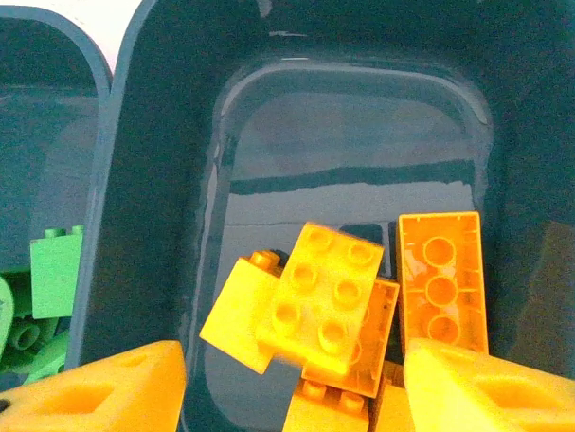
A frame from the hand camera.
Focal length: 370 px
Q1. Camera distance of point (145, 402)?
A1. Its depth is about 71 millimeters.

Q2. How far back from the lens is point (540, 28)?
A2. 127 millimeters, roughly.

Q3. Estimate, in the real 3D scene, the distance from point (497, 159) to point (14, 125).
A3. Close to 268 millimeters.

Q4. Point (259, 144) and point (14, 125): which is further from the camera?
A4. Point (14, 125) is the farther one.

Q5. What's the distance from my viewpoint to point (324, 295)?
A5. 141 millimeters or so.

Q6. Range to point (497, 159)?
A6. About 164 millimeters.

